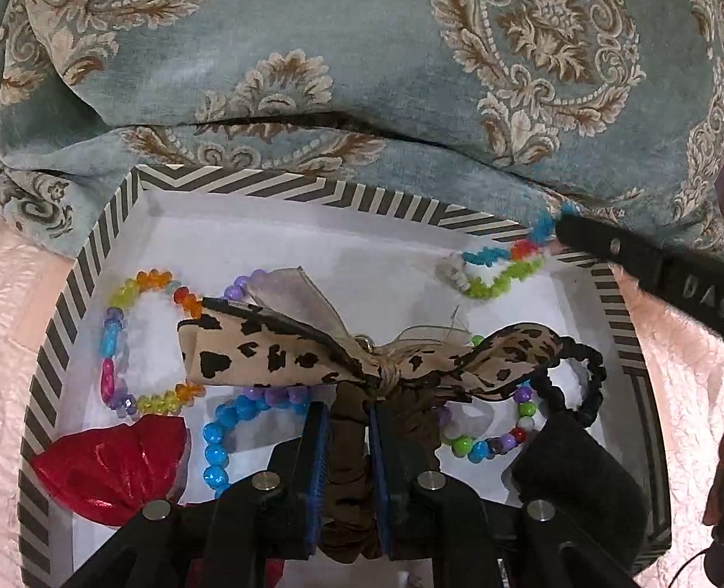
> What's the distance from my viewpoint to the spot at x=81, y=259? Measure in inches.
I'd say 4.8 inches.
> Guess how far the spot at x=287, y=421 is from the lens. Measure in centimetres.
The spot at x=287, y=421 sits about 14.5 centimetres away.
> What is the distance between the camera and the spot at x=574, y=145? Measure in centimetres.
Roughly 23.8 centimetres from the viewpoint.
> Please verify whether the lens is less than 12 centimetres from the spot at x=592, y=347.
no
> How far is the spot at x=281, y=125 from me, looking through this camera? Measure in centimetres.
Roughly 21.0 centimetres.
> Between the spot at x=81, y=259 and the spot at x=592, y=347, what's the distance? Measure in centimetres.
Approximately 29.7 centimetres.
